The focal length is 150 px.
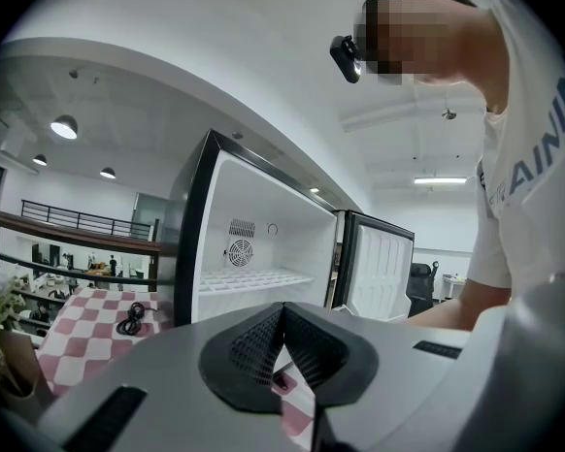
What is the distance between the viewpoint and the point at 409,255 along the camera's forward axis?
49.2 centimetres

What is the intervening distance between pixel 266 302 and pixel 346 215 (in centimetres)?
42.0

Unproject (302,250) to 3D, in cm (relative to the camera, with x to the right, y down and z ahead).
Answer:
(6.7, 8.3, 48.4)

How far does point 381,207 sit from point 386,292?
173.30 inches

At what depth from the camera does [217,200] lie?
0.34 meters

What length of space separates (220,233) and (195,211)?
24.4cm

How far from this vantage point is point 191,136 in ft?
7.91

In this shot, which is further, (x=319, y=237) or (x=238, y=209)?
(x=319, y=237)

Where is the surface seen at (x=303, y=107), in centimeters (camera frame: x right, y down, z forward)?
(26.0, -149.5, 155.1)

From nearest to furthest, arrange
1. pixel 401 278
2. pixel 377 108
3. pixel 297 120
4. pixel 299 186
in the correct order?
pixel 299 186, pixel 401 278, pixel 297 120, pixel 377 108

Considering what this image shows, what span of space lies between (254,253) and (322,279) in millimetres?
230

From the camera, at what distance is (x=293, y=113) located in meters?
1.42

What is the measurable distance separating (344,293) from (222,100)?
146.3 centimetres

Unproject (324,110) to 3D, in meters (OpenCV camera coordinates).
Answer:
(0.656, -1.820, 1.916)

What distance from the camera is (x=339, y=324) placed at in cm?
6.9

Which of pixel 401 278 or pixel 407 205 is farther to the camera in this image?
pixel 407 205

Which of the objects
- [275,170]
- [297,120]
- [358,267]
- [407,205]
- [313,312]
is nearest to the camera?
[313,312]

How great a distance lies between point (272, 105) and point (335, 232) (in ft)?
4.72

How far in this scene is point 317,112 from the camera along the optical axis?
5.891 ft

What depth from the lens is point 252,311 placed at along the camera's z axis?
3.49 inches

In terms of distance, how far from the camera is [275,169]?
0.24 metres

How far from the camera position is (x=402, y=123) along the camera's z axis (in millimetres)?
1871

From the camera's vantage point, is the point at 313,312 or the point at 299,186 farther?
the point at 299,186
